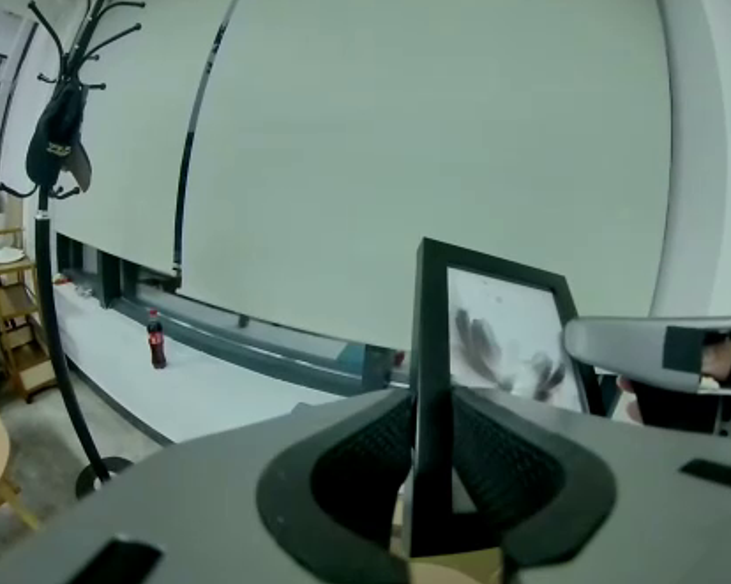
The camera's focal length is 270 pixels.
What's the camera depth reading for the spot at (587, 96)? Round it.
around 48 cm

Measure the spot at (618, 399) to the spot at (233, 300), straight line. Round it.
around 147 cm

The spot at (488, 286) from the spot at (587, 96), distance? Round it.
around 88 cm

